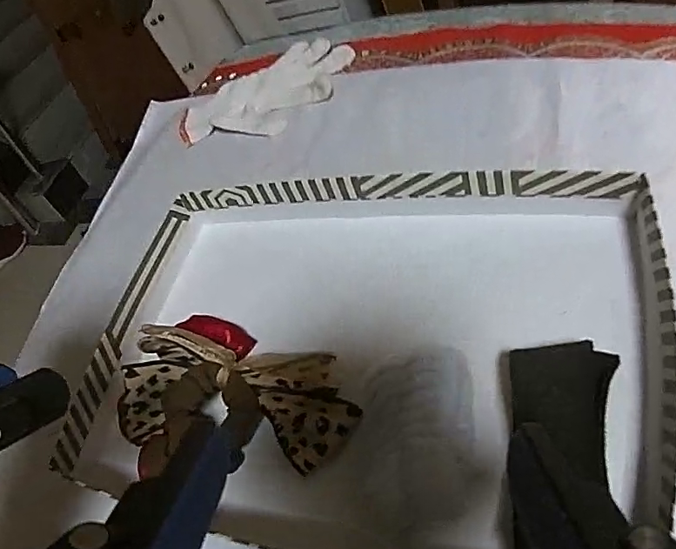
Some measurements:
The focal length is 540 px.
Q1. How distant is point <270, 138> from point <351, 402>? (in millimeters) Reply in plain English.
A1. It's about 284 mm.

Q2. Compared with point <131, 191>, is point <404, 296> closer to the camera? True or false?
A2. True.

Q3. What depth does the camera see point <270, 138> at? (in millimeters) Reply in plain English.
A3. The camera is 474 mm from point <270, 138>.

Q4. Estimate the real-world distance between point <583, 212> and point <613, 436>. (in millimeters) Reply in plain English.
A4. Roughly 142 mm.

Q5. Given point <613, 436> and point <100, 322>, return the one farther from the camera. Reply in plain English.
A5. That would be point <100, 322>.

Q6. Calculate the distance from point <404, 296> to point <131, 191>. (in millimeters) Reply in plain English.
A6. Roughly 327 mm in a straight line.

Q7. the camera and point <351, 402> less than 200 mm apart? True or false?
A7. False.

